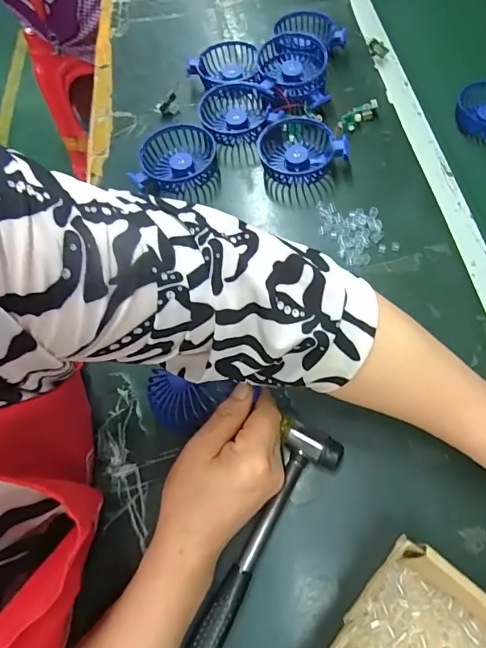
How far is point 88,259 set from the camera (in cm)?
19.1

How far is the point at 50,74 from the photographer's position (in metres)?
1.120

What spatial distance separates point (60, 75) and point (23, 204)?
1.197m

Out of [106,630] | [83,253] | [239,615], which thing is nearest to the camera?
[83,253]

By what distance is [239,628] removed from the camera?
341 mm

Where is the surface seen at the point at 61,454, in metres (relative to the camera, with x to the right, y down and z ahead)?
(-0.119, 0.085, 0.313)

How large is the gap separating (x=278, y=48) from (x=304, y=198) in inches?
8.48

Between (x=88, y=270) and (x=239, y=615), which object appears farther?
(x=239, y=615)

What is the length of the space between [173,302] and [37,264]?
0.207ft

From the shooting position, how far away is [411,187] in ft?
1.482

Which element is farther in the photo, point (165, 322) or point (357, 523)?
point (357, 523)

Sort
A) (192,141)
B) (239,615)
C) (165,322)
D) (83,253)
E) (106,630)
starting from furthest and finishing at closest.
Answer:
(192,141) > (239,615) > (106,630) > (165,322) > (83,253)

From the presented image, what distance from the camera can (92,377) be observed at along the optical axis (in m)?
0.420

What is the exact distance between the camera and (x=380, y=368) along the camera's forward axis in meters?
0.275

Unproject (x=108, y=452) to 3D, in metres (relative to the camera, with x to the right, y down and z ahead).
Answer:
(-0.113, 0.107, 0.395)

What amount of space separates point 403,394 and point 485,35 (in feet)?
2.975

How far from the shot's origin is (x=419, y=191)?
450mm

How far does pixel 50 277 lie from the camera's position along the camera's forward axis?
18.5cm

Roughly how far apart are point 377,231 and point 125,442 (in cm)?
32.0

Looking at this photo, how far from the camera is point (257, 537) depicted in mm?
340

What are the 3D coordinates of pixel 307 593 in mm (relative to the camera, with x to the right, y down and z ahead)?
(53, 204, 346)

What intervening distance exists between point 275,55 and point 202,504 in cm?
52.7

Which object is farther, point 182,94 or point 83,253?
point 182,94
